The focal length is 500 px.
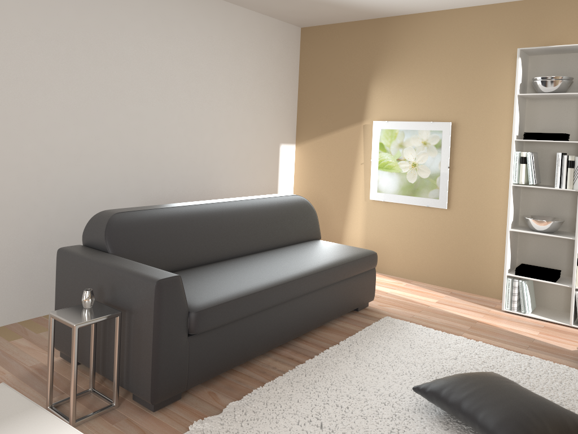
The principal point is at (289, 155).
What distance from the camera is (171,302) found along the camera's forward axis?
2.36 metres

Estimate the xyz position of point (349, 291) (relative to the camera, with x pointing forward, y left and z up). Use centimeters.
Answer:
(371, -45, -101)

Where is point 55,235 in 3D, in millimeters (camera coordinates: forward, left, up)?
(3563, 1678, -572)

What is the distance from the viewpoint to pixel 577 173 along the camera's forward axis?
12.4ft

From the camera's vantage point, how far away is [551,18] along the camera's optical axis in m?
4.16

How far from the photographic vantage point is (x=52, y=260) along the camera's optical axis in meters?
3.56

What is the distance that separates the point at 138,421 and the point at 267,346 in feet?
2.93

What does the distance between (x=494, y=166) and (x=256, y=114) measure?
237 cm

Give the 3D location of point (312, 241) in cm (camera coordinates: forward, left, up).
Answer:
(420, -20, -73)

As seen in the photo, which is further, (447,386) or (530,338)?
(530,338)

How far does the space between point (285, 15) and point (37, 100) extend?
2.70 meters

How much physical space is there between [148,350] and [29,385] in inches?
30.6

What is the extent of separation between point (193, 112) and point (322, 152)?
1649mm

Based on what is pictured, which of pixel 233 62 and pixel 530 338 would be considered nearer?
pixel 530 338

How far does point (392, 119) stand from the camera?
16.5 feet

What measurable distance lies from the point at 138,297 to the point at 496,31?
3.74 m

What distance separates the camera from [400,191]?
496 cm

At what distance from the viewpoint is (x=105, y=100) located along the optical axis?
12.5ft

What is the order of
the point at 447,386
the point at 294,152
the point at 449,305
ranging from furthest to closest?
1. the point at 294,152
2. the point at 449,305
3. the point at 447,386

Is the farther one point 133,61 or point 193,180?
point 193,180

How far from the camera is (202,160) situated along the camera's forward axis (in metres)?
4.65

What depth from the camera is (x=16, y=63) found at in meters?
3.29

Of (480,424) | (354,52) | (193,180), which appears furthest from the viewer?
(354,52)
